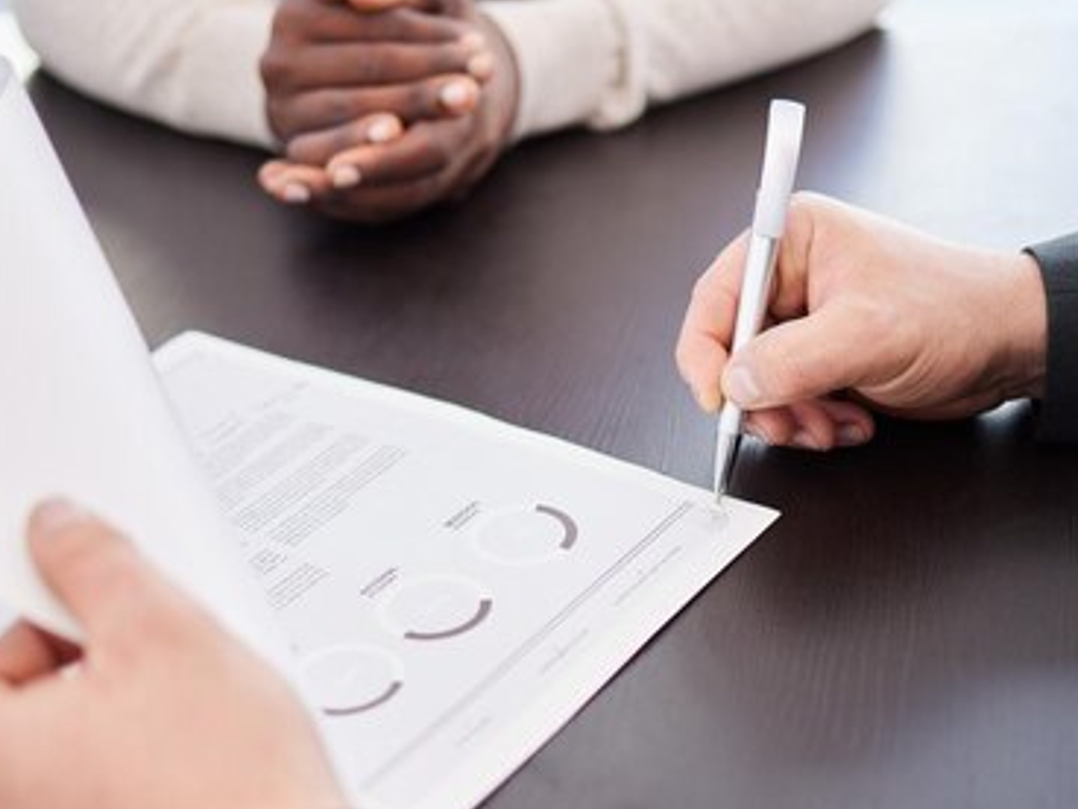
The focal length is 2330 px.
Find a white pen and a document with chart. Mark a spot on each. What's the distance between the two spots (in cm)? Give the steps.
White pen: at (760, 265), depth: about 79.2 cm
Document with chart: at (396, 564), depth: about 73.8 cm
Offset across the image: about 15.4 cm
Depth offset = 79.2 - 73.8 = 5.4 cm
Straight-line distance = sqrt(offset across the image^2 + depth offset^2) = sqrt(15.4^2 + 5.4^2) = 16.3 cm
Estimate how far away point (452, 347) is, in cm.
87.1
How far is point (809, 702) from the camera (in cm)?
68.7
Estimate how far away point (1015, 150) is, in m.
1.003
